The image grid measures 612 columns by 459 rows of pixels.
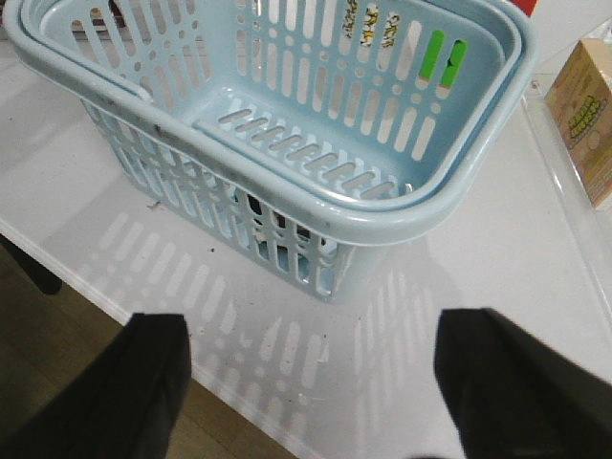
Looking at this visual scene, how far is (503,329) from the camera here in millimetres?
96

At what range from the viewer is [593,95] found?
45.9 cm

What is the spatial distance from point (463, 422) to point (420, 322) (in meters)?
0.32

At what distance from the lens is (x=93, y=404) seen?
3.13 inches

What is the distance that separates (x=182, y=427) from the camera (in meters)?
1.11

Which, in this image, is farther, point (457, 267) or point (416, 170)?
point (416, 170)

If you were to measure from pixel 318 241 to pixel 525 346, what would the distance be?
0.707ft

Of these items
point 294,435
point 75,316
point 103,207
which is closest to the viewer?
point 294,435

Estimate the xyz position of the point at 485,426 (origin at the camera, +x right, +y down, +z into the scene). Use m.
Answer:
(0.032, 0.036, 0.083)

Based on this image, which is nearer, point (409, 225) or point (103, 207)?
point (409, 225)

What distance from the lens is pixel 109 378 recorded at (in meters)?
0.09

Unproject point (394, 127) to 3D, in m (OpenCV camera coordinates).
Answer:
(0.085, -0.085, 0.440)

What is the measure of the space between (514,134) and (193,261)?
1.215ft

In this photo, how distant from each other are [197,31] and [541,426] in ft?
1.50

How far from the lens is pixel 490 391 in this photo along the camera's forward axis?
0.08 m

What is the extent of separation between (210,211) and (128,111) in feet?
0.41

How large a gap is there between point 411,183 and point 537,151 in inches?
6.16

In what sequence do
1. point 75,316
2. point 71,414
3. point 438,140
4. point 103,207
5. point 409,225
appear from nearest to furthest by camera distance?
point 71,414, point 409,225, point 438,140, point 103,207, point 75,316

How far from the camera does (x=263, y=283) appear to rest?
41.0 centimetres

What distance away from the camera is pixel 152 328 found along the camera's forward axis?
0.333 ft

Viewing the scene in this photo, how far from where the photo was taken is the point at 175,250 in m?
0.42

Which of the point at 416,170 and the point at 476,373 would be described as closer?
the point at 476,373

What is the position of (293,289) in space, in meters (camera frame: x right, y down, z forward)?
(-0.009, 0.061, 0.408)
